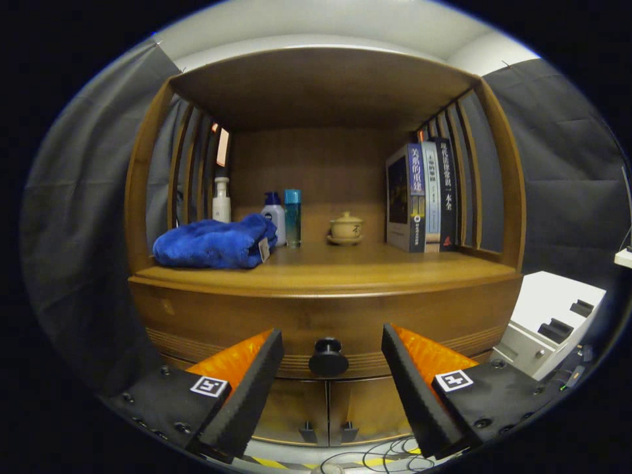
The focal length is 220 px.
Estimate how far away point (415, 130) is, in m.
0.518
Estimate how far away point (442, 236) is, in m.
0.396
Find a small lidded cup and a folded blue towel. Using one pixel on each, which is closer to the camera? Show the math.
Small lidded cup: pixel (347, 229), depth ≈ 48.7 cm
Folded blue towel: pixel (212, 244), depth ≈ 25.3 cm
Depths: 25.3 < 48.7
Closer: folded blue towel
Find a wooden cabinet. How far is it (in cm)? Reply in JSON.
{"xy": [324, 308], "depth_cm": 21.8}
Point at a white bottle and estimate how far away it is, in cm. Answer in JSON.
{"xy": [222, 200], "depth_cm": 45.6}
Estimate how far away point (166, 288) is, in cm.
21.3
